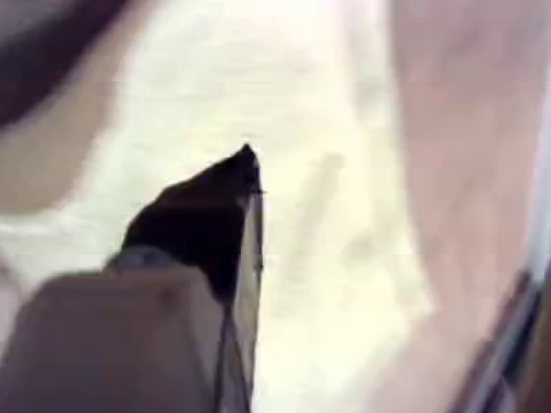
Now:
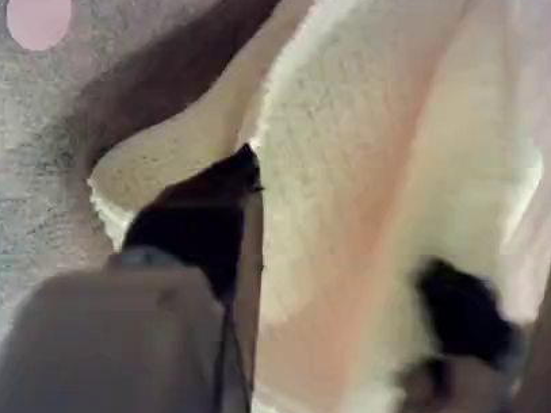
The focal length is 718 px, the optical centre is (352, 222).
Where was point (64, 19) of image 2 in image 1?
out of view
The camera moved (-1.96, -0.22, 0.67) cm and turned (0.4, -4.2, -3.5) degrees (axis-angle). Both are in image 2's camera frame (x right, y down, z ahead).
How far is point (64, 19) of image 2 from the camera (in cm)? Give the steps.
Same point in image 1: out of view, so can't triangulate
Depth by eye ~ 11.5 cm
